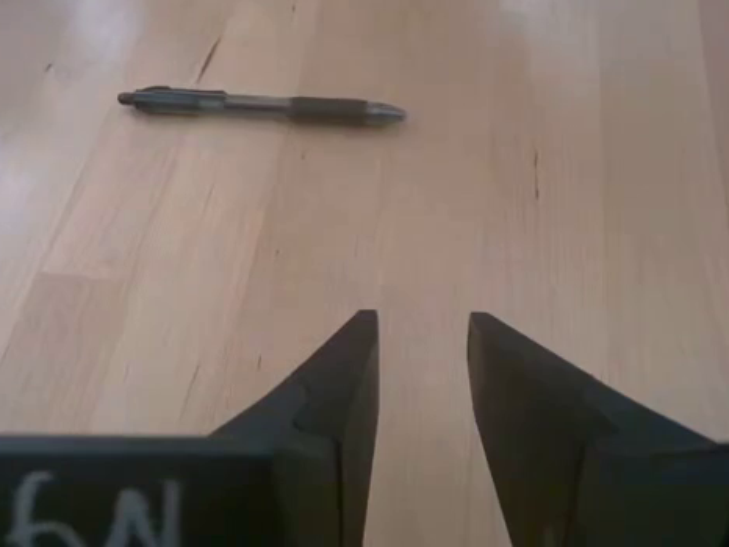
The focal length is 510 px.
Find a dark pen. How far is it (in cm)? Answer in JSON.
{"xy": [157, 99], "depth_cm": 24.4}
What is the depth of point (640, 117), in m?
0.222
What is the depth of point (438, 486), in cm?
17.0
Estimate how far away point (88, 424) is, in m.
0.189
